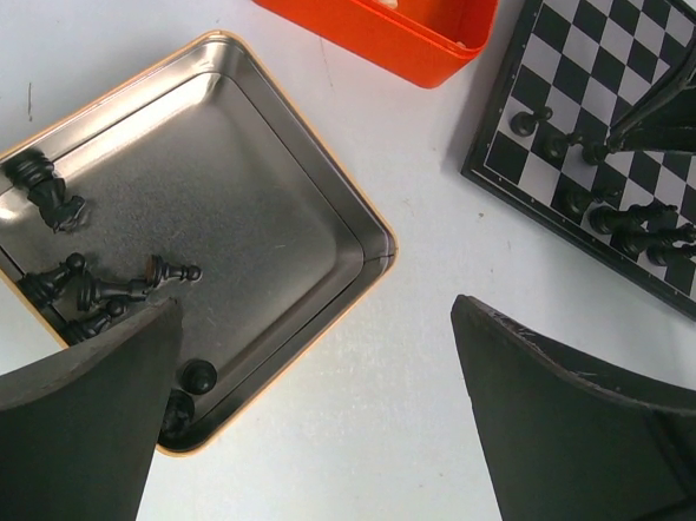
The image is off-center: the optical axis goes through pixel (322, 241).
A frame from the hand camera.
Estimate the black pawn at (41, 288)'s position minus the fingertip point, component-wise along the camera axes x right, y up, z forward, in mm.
(-152, -8, 101)

